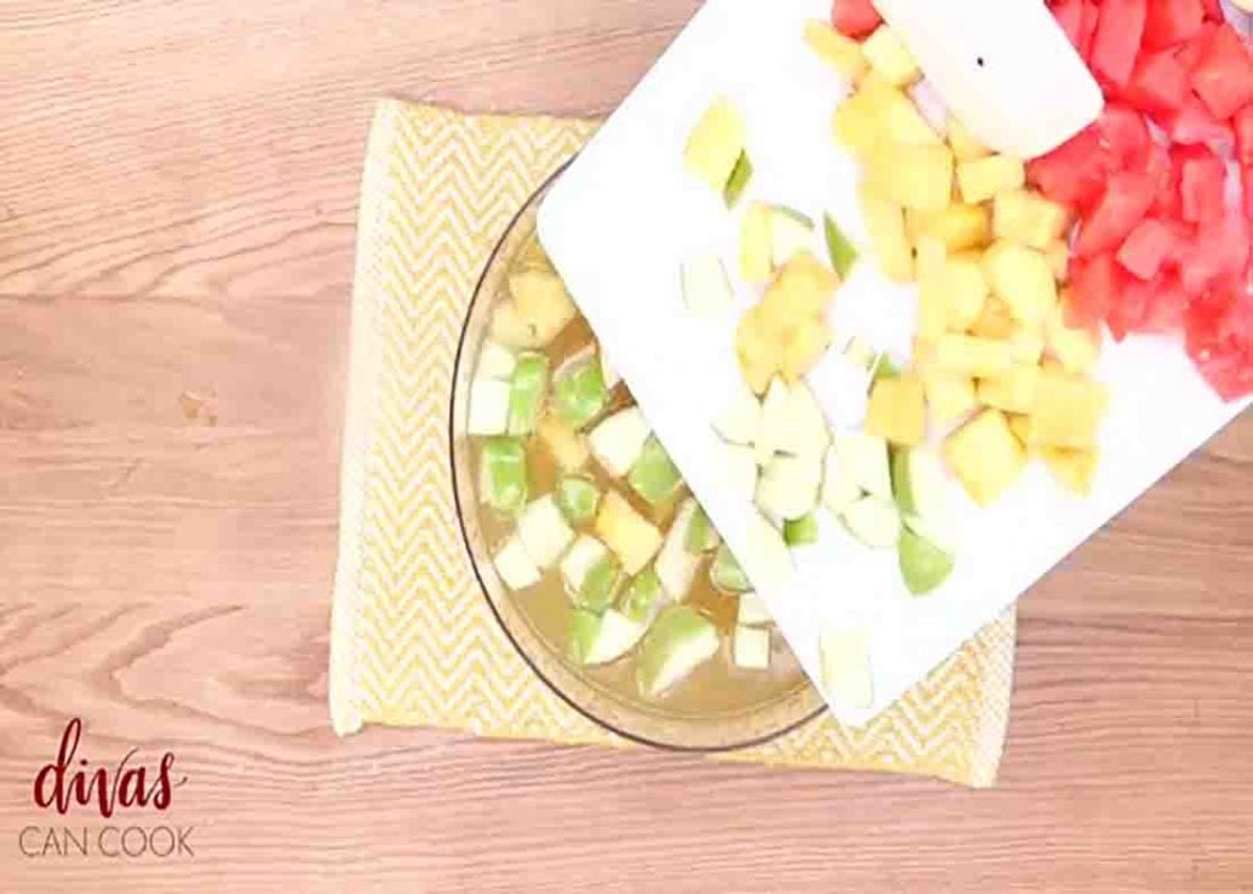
Taking its longest dimension, the green apple chunk seen at <678, 555> measures about 3.6 cm.
The apple chunk with green peel seen at <674, 650> measures 2.1 cm across.
The yellow chevron napkin seen at <410, 486> has a width of 22.7 cm.
